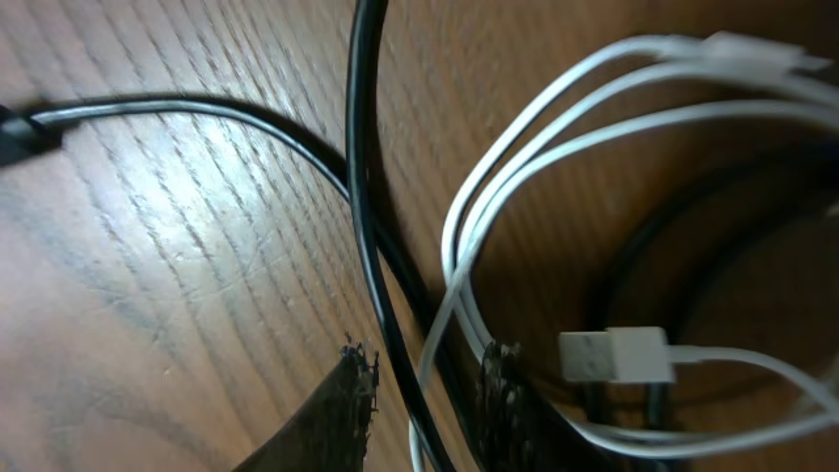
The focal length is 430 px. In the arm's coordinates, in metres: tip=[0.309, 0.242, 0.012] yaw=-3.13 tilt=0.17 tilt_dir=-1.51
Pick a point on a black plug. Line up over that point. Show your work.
Black plug: pixel (28, 139)
Going straight down, the gripper lands at: (416, 339)
Error right in the picture: about -0.095 m
Error up in the picture: about 0.054 m
Picture right, in the arm's axes = (cos(yaw), sin(yaw)) = (cos(-3.13), sin(-3.13)) = (-1.000, -0.012)
Picture up, in the arm's axes = (-sin(yaw), cos(yaw)) = (0.012, -1.000)
Move = error right * picture right + error up * picture up = -0.095 * (-1.000, -0.012) + 0.054 * (0.012, -1.000) = (0.096, -0.053) m
Goal = tip + move = (0.309, 0.242) + (0.096, -0.053) = (0.405, 0.189) m
Length of the move = sqrt(0.096^2 + (-0.053)^2) = 0.110 m
Lined up before the move (within 0.02 m)? 0.110 >= 0.02, so no
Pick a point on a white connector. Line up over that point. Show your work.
White connector: pixel (622, 354)
Going straight down, the gripper lands at: (416, 339)
Error right in the picture: about 0.053 m
Error up in the picture: about 0.000 m
Picture right, in the arm's axes = (cos(yaw), sin(yaw)) = (cos(-3.13), sin(-3.13)) = (-1.000, -0.012)
Picture up, in the arm's axes = (-sin(yaw), cos(yaw)) = (0.012, -1.000)
Move = error right * picture right + error up * picture up = 0.053 * (-1.000, -0.012) + 0.000 * (0.012, -1.000) = (-0.053, -0.001) m
Goal = tip + move = (0.309, 0.242) + (-0.053, -0.001) = (0.256, 0.241) m
Length of the move = sqrt((-0.053)^2 + (-0.001)^2) = 0.053 m
Lined up before the move (within 0.02 m)? 0.053 >= 0.02, so no
